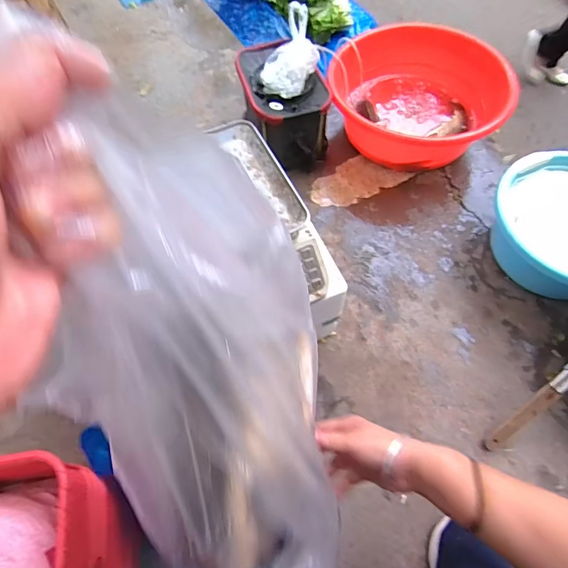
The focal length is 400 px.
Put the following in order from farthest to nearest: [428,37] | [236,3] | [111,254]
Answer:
[236,3] > [428,37] > [111,254]

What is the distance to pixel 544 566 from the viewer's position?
1.006 ft

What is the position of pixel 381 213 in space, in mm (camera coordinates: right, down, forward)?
(254, -184, 1033)

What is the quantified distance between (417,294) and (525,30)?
6.749ft

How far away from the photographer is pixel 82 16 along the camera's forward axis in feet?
4.797

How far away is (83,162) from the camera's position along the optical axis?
0.420ft

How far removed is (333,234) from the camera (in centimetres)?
102.3

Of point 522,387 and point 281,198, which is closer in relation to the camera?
point 281,198

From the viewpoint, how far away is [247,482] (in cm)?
25.0

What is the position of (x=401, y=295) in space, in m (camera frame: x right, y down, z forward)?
(0.274, 0.026, 0.930)

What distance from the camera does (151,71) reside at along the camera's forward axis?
4.321 ft

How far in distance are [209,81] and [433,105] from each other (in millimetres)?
715

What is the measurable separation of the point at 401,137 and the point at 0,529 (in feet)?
3.543

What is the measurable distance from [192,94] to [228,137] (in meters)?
0.756

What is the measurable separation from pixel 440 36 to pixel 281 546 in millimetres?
1328

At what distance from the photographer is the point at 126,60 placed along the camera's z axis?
4.359ft

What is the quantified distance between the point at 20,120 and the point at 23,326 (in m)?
0.059

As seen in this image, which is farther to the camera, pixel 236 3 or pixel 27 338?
pixel 236 3

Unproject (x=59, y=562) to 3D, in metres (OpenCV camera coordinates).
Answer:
(-0.237, 0.294, 0.418)

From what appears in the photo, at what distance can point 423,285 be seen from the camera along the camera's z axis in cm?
94.6

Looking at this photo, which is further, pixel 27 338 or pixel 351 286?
pixel 351 286

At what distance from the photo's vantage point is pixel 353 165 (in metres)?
1.124

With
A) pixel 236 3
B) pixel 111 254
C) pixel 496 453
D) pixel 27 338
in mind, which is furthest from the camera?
pixel 236 3
